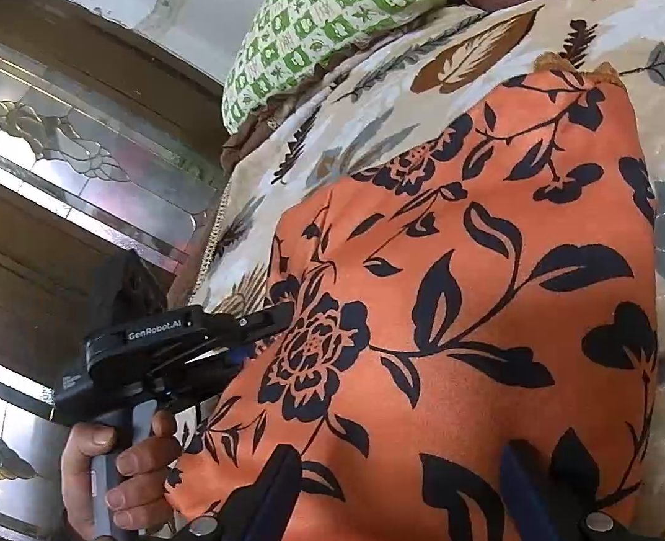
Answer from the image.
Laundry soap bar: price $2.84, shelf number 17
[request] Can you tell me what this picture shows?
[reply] A hand holds a black gripper device against an orange cloth with a dark floral pattern, which lies on a leaf-print bed cover near a green and white pillow.
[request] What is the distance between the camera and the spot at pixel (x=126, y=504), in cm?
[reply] 18.0cm
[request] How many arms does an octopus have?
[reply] Eight arms
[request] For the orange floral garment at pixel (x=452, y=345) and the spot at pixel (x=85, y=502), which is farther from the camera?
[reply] the spot at pixel (x=85, y=502)
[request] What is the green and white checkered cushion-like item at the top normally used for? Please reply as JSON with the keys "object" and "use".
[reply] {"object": "pillow", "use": "resting the head on while lying down or sleeping"}
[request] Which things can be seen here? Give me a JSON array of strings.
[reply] ["orange cloth with dark floral print", "leaf-print bed cover", "green and white checkered pillow", "black handheld gripper", "hand", "decorative glass panels", "gripper jaws at the bottom edge"]
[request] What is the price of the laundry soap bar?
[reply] $2.84
